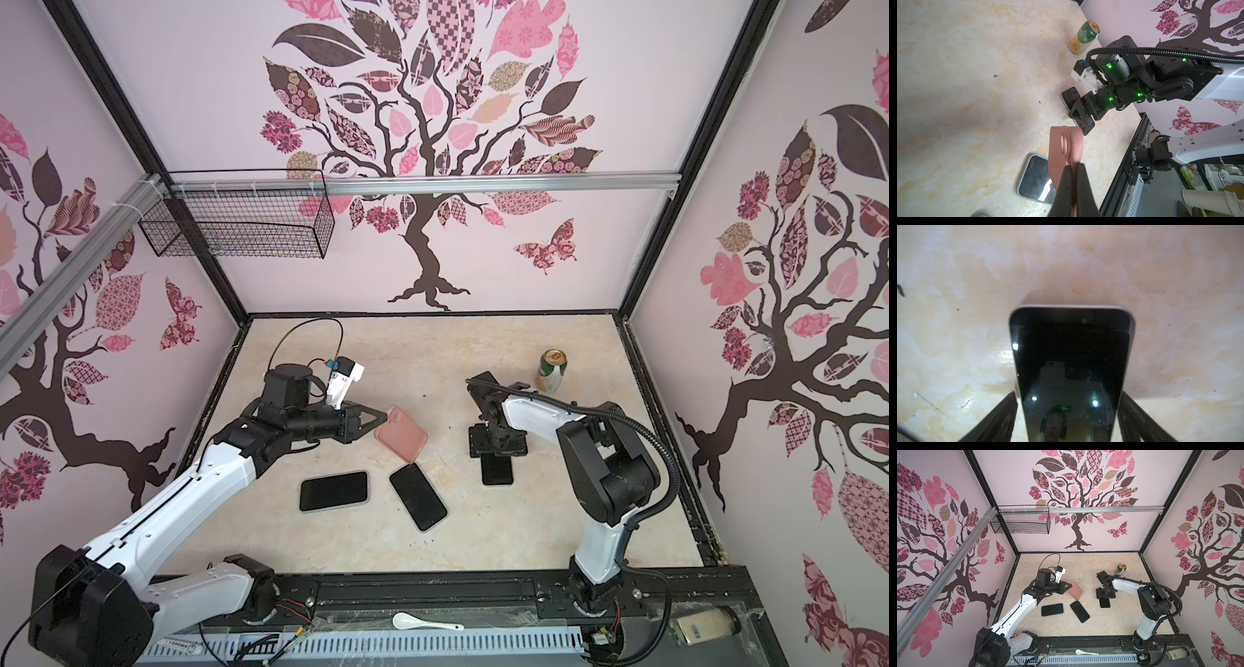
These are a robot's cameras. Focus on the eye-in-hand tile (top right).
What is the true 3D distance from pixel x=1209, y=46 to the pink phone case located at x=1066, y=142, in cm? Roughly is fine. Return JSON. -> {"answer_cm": 74}
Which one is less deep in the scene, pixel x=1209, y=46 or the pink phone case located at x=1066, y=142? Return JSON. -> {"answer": "pink phone case located at x=1066, y=142"}
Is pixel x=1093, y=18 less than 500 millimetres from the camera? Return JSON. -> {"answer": false}
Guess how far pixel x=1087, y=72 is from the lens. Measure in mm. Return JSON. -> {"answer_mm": 306}
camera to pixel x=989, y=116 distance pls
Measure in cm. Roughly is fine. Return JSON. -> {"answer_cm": 25}
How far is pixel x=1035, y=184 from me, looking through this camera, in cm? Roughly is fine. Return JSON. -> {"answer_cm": 25}
